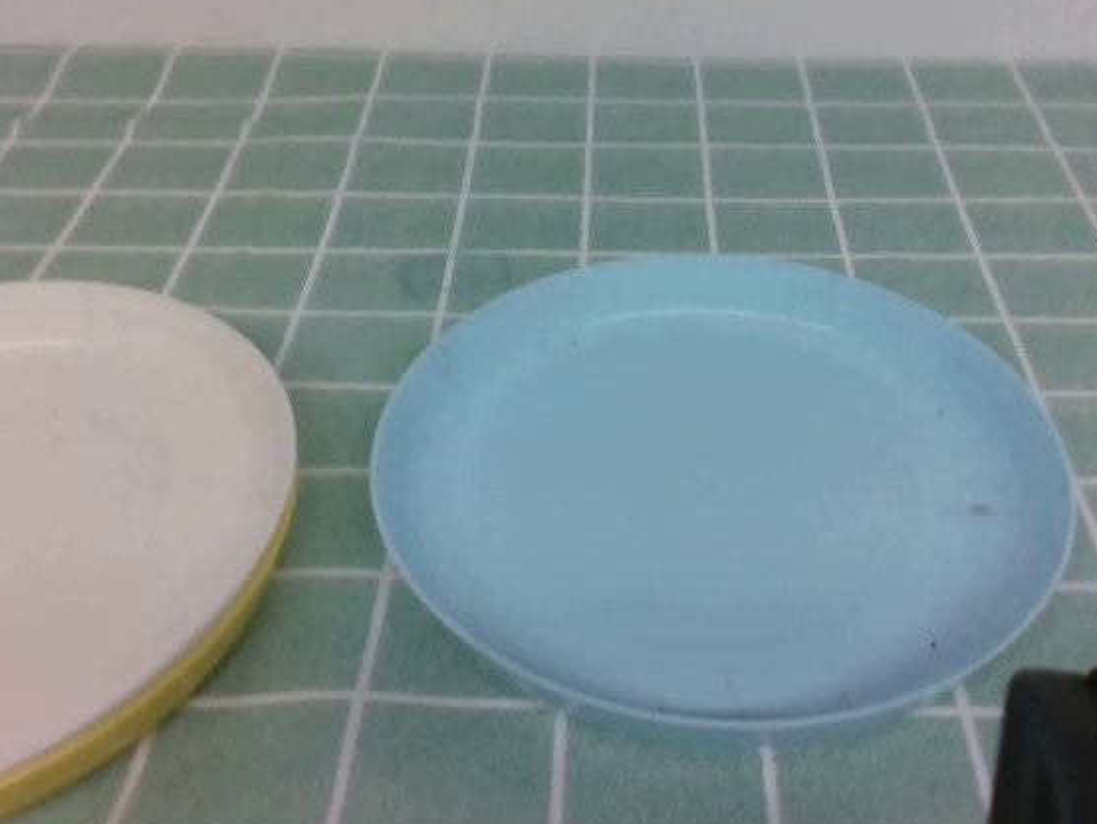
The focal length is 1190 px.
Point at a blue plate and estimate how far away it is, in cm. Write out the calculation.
Position in the image: (721, 485)
Edge pixels: (371, 455), (1073, 530)
Apparent size = √((1073 - 371)² + (530 - 455)²) = 706 px
Actual size ≈ 18.7 cm
Depth = focal length · actual size / apparent size = 1190 · 18.7 / 706 = 31.5 cm
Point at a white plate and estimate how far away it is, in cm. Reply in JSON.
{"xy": [102, 507], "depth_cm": 33.3}
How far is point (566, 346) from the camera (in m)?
0.387
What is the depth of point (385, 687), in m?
0.293
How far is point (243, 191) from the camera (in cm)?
45.5
